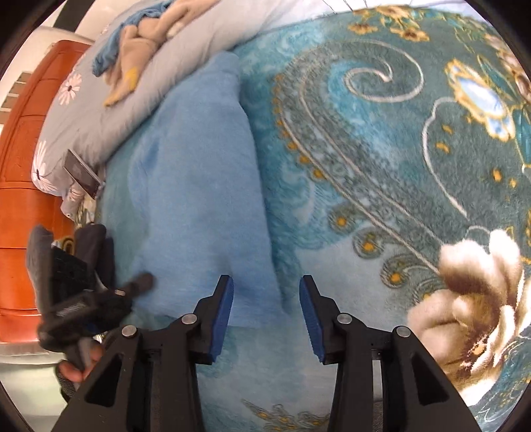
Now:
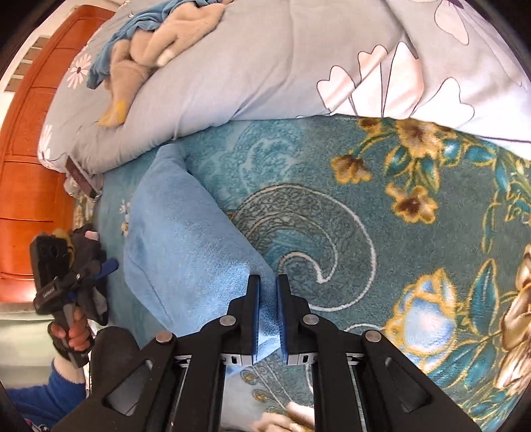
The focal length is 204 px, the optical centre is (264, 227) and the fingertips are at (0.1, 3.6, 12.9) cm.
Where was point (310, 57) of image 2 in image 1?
out of view
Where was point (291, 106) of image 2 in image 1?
[306, 11]
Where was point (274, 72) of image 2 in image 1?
out of view
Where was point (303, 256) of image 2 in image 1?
[361, 70]
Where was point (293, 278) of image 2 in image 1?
[364, 86]
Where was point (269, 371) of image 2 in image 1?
[394, 207]
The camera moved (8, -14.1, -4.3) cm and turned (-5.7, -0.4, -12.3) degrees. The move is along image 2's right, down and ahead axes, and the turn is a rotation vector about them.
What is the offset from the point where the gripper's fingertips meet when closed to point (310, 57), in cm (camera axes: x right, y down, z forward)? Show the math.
Match in image 1: out of view, so can't triangulate
Depth by eye ≈ 11.1 cm
Right of the camera ≈ 3.4 cm
Down from the camera ≈ -12.8 cm
Offset = (right, down, depth) - fingertips = (3.4, -12.8, 11.1) - (0.1, 3.6, 12.9) = (3.3, -16.4, -1.8) cm
Between the fingers? no
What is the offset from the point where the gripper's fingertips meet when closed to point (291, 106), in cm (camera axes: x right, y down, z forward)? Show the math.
Match in image 1: (306, 11)
Lens distortion: too large to triangulate
Depth by eye ≈ 14.4 cm
Right of the camera ≈ 2.2 cm
Down from the camera ≈ -9.8 cm
Offset = (right, down, depth) - fingertips = (2.2, -9.8, 14.4) - (0.1, 3.6, 12.9) = (2.1, -13.4, 1.5) cm
Between the fingers? no
